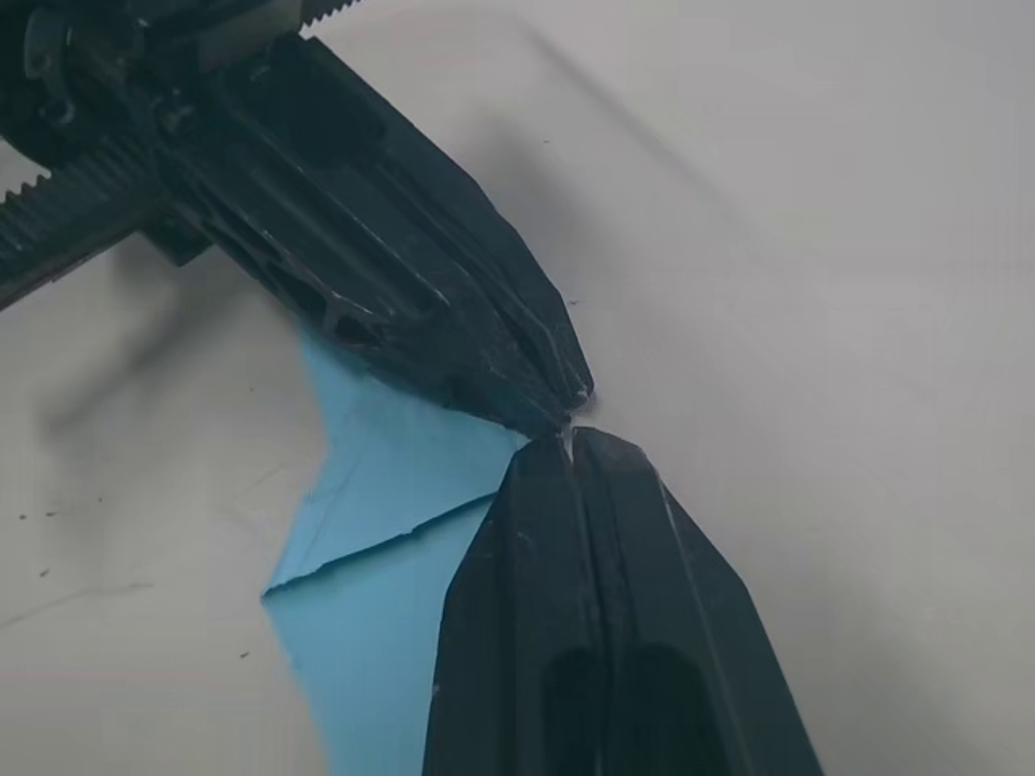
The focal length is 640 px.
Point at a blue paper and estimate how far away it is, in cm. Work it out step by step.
Pixel: (367, 565)
Opposite edges: (312, 712), (412, 396)
Size in pixels = sqrt((412 - 312)**2 + (712 - 396)**2) = 331 px
Physical size ~ 4.9 cm
Distance = focal length * physical size / size in pixels = 640 * 4.9 / 331 = 9.5 cm
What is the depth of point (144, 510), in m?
0.10
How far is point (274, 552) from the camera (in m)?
0.10
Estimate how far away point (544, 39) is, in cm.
18.4
